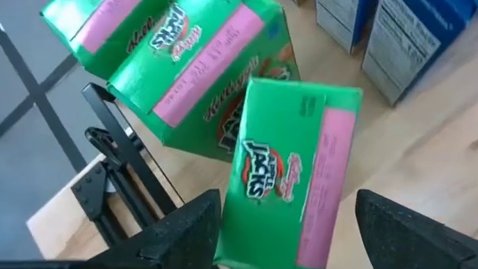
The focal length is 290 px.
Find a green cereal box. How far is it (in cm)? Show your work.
Location: (292, 149)
Edge pixels: (232, 170), (340, 192)
Apparent size = sqrt((340 - 232)^2 + (192 - 170)^2) = 110 px
True size ≈ 3.8 cm
Distance from the camera = focal length * true size / apparent size = 290 * 3.8 / 110 = 10.0 cm
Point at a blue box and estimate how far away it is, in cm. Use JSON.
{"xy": [424, 14], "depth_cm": 11.3}
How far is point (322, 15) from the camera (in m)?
0.21
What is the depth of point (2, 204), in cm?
150.3
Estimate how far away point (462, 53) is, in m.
0.21
